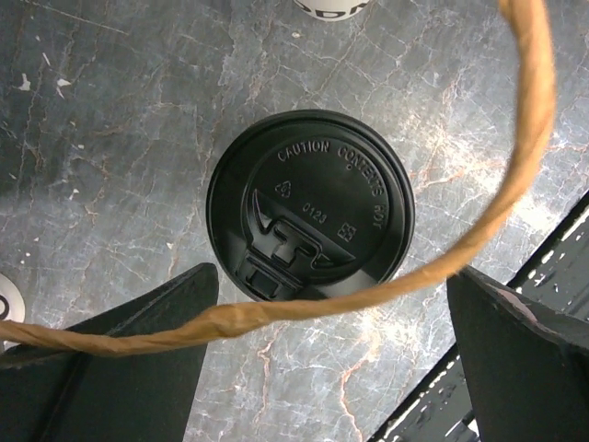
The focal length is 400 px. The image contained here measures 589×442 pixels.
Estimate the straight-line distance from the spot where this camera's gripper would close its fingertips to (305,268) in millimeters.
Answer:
20

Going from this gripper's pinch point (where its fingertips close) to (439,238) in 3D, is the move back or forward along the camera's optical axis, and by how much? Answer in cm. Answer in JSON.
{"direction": "forward", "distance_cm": 12.7}

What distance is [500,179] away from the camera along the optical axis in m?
0.264

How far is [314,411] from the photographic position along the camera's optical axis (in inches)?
12.22

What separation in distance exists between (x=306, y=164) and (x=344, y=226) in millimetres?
29

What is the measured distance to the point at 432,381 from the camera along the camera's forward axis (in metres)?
0.297

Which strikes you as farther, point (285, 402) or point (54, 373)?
point (285, 402)

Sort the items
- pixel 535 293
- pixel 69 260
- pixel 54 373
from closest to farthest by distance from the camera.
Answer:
pixel 54 373
pixel 535 293
pixel 69 260

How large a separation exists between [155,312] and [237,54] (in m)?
0.211

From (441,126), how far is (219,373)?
0.245 meters

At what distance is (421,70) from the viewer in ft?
0.843

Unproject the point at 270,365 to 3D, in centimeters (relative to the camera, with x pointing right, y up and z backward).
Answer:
(-1.8, -11.0, -30.6)

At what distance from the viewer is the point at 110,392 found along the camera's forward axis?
0.270ft

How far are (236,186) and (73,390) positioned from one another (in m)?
0.103

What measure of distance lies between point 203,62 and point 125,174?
0.094m

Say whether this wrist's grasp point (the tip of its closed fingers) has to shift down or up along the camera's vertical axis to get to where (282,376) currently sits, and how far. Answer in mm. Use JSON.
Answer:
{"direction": "down", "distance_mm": 100}

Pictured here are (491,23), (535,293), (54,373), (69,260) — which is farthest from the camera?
(69,260)

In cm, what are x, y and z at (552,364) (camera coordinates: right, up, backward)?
(5.0, -2.8, -7.2)

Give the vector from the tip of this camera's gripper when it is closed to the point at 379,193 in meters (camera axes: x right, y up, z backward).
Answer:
(0.021, 0.030, -0.010)

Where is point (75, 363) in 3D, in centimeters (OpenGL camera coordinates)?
(-3.8, -2.5, -7.3)

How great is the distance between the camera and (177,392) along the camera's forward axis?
115 mm

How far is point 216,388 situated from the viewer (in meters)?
0.314

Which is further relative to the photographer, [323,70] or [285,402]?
[285,402]

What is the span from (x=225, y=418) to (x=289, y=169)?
0.795 feet

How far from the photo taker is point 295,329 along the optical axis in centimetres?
29.9

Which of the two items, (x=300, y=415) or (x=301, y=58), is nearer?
(x=301, y=58)

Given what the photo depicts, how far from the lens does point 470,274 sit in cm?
12.1
